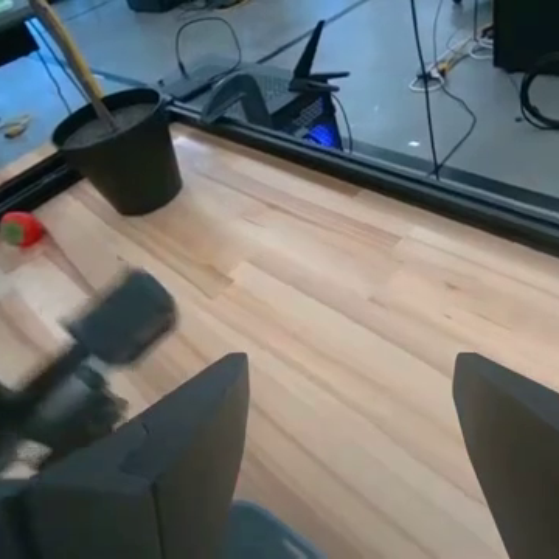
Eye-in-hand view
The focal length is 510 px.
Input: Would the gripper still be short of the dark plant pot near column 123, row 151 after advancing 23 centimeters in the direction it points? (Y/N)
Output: Y
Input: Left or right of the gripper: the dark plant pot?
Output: left
